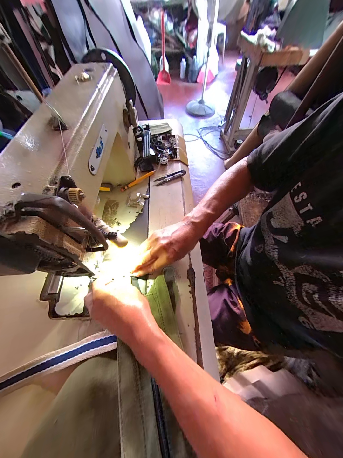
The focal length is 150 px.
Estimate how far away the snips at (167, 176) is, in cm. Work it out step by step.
Endpoints: (154, 183), (186, 171)
Physical size: about 10.1 cm
Size in pixels = sqrt((186 - 154)^2 + (183 - 171)^2) = 34 px
Distance = focal length * physical size / size in pixels = 150 * 10.1 / 34 = 44.6 cm
